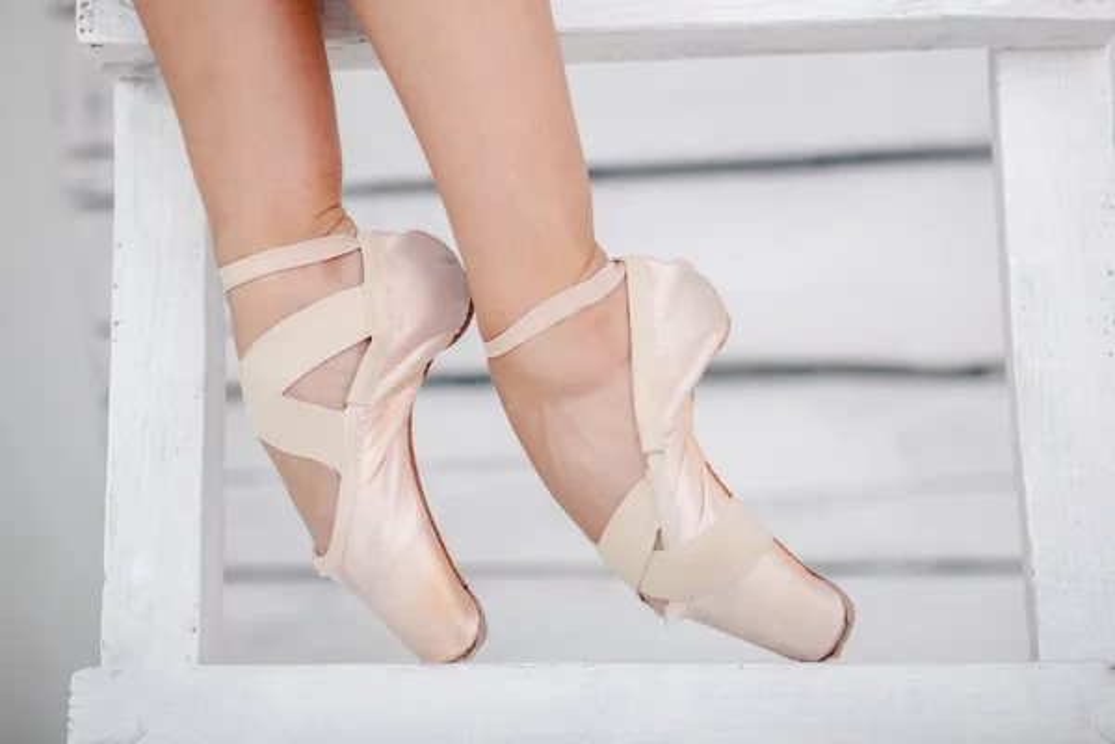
Give me the range from the camera to the spot at pixel (716, 503). Answer in a sentence.

That's 83.8 cm.

How far does the white wooden beam at (158, 402) lie from the point of view of this shot? Tell me briefly.

88.3 cm or so.

Is the spot at pixel (963, 112) nearer the camera than the pointe shoe at (370, 423), or is it the reverse? Tell me briefly.

The pointe shoe at (370, 423).

Please tell me the depth of the spot at pixel (1089, 276) as seen from the camera. Answer in a sentence.

I'd estimate 86.1 cm.

camera to the spot at pixel (393, 504) distance pls
Tell me briefly.

Around 84.1 cm.

